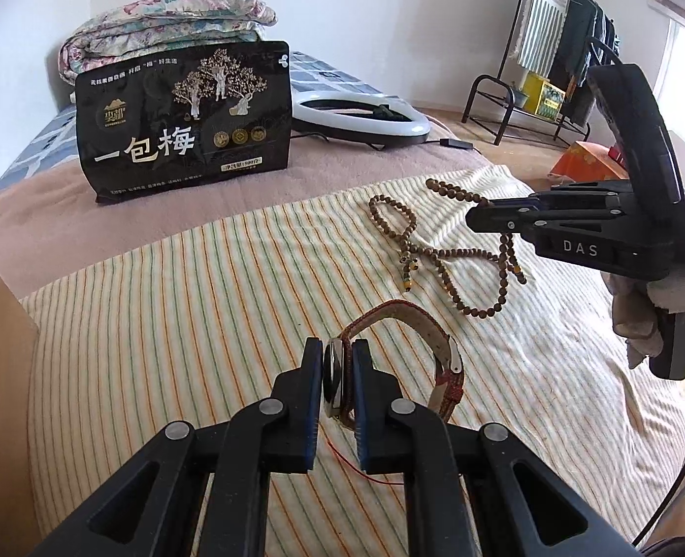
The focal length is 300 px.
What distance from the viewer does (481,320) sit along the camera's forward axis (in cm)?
22.1

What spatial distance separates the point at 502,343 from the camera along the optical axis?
0.690 feet

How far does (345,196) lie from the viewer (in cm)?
30.0

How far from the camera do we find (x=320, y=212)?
0.906 feet

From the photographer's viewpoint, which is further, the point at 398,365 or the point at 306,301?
the point at 306,301

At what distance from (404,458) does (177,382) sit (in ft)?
0.481

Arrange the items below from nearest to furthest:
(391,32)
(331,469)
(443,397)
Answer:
(443,397) < (331,469) < (391,32)

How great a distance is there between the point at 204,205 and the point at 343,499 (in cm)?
27.0

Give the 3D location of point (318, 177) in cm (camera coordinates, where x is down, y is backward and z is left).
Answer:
(-11.4, -32.9, 2.7)

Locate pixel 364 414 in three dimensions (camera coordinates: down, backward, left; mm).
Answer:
(39, -80, -6)

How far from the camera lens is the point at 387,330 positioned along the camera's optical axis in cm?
20.5

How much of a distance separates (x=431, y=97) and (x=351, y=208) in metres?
1.930

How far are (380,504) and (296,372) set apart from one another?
10.2 cm

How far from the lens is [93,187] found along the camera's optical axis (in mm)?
235

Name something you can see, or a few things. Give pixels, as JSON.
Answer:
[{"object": "clothes rack", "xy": [554, 58]}]

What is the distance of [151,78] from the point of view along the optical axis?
0.671 ft

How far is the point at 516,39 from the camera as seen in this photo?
114.3cm

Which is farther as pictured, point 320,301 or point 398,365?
point 320,301
